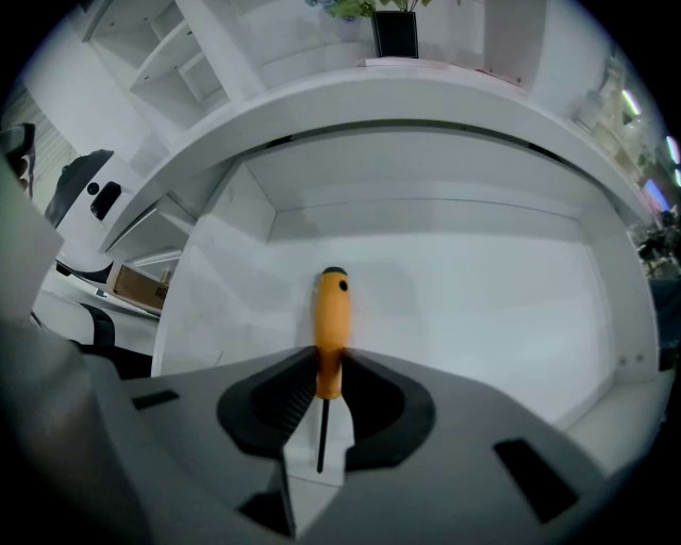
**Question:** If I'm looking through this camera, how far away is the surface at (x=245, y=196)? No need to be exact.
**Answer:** 15 centimetres

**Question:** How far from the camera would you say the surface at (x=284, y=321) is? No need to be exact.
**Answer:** 15 centimetres

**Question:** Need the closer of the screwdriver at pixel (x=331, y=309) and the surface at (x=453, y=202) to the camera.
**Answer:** the screwdriver at pixel (x=331, y=309)

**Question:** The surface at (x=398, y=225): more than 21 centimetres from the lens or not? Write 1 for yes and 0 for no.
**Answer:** 0

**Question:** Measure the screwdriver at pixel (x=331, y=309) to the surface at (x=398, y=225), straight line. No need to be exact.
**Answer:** 11 centimetres

